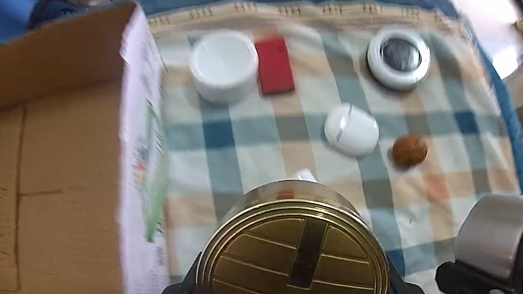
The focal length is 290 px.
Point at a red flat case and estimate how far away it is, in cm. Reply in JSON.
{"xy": [274, 65], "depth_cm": 27.8}
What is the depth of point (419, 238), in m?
0.267
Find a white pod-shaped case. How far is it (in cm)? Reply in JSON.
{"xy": [351, 131], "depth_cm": 27.9}
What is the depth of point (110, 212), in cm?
22.8
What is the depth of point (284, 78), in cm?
27.6
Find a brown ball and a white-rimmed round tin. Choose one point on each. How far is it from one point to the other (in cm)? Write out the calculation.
Brown ball: at (409, 151), depth: about 26.9 cm
White-rimmed round tin: at (399, 58), depth: about 29.6 cm
Offset in the image plane: about 11.0 cm
Depth offset = 29.6 - 26.9 = 2.7 cm
Distance = sqrt(offset in the image plane^2 + depth offset^2) = sqrt(11.0^2 + 2.7^2) = 11.3 cm
